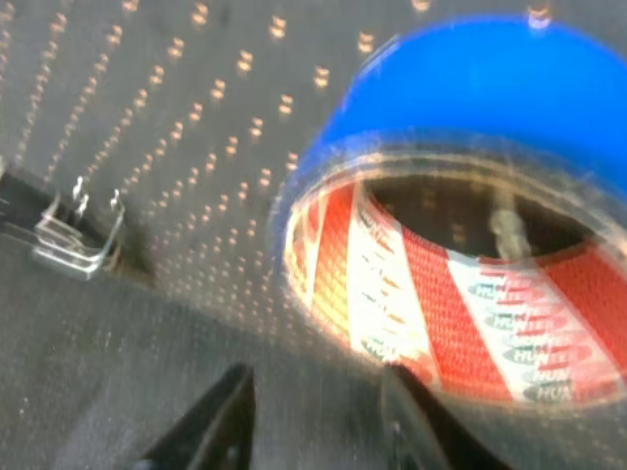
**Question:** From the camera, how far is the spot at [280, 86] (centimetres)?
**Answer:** approx. 14.1 cm

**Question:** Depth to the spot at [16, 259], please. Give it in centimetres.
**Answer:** approx. 38.2 cm

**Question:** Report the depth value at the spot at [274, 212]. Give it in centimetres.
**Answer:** approx. 19.9 cm

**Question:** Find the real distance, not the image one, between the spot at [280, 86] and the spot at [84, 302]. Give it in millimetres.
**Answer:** approx. 294 mm

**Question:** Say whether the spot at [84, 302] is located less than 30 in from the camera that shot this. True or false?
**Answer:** true

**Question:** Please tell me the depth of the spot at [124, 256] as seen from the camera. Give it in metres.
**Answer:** approx. 0.321 m

